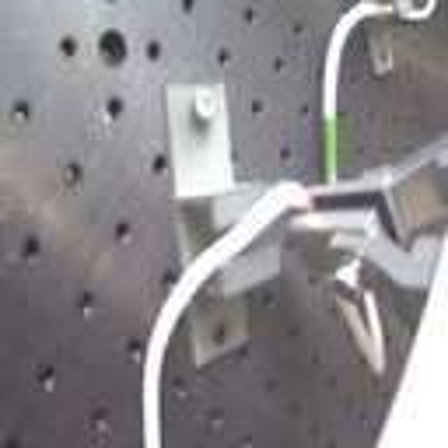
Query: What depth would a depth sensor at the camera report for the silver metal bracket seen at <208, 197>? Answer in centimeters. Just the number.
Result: 12
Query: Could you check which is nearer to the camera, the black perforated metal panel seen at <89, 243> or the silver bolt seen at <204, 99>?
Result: black perforated metal panel
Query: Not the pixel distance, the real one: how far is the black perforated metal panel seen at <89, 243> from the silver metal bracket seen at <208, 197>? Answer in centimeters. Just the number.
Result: 4
